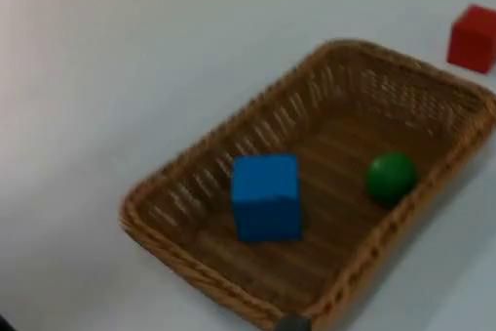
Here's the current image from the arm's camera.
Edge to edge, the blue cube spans 5.1 centimeters.
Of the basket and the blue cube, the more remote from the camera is the basket.
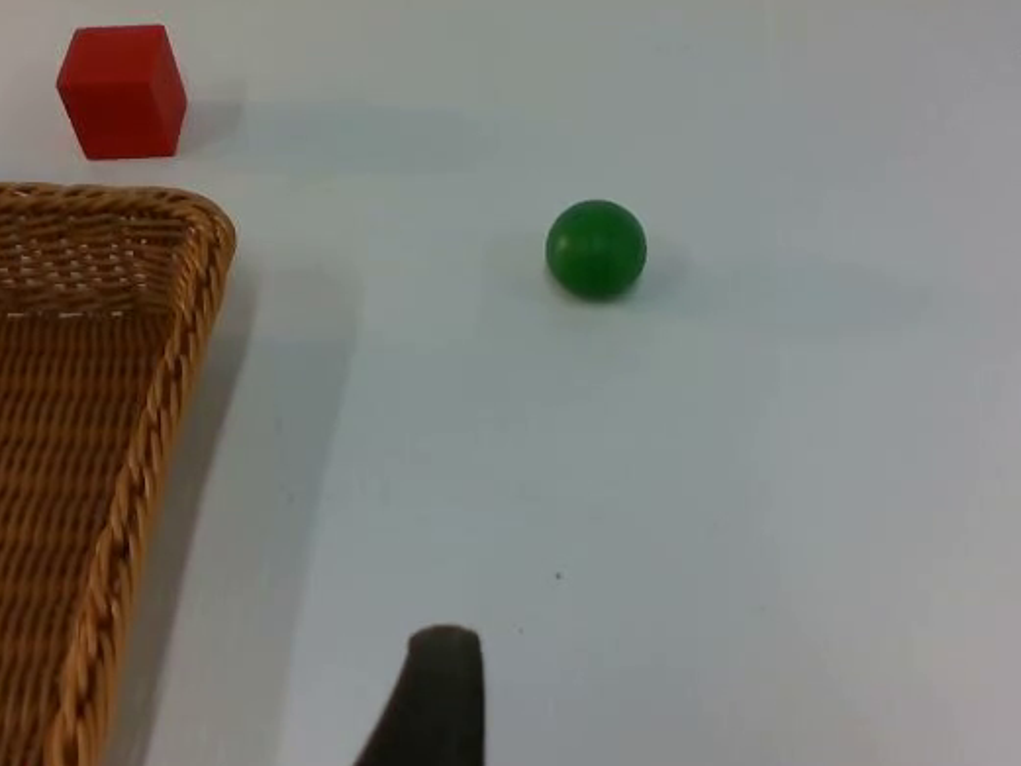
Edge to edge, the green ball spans 4.4 centimeters.
